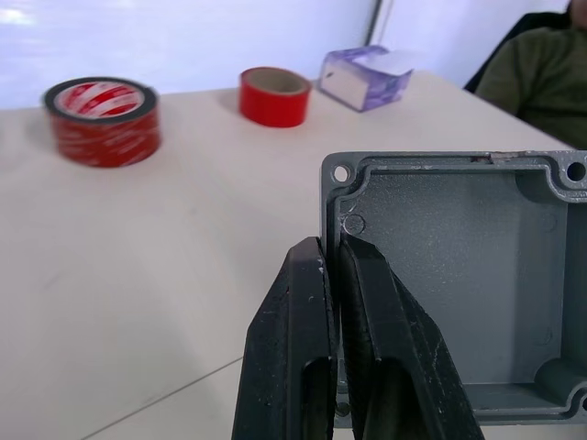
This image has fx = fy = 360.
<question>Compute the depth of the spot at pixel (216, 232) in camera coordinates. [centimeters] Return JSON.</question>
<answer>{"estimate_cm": 32.7}</answer>
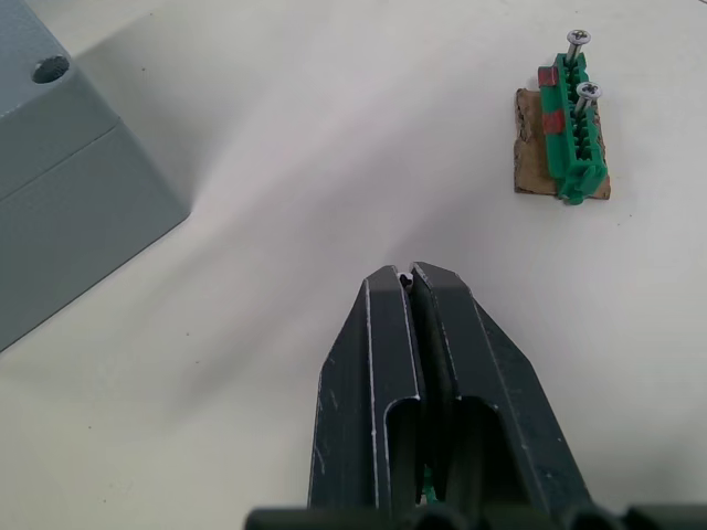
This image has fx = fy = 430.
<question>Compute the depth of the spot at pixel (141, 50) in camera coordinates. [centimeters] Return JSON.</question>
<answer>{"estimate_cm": 16.6}</answer>
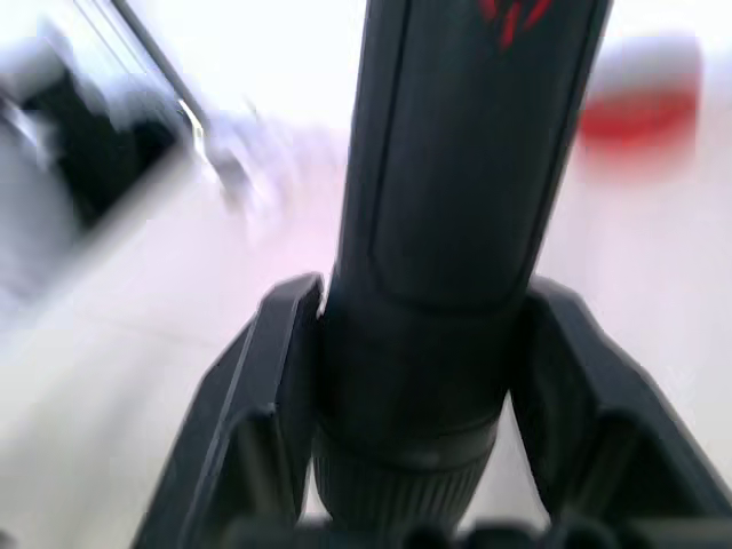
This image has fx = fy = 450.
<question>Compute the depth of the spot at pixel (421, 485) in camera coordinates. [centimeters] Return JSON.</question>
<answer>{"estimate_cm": 7.9}</answer>
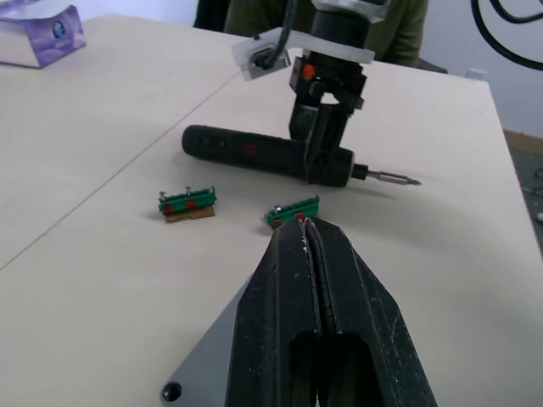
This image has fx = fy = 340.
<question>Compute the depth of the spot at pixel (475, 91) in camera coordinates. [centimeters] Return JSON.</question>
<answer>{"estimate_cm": 57.8}</answer>
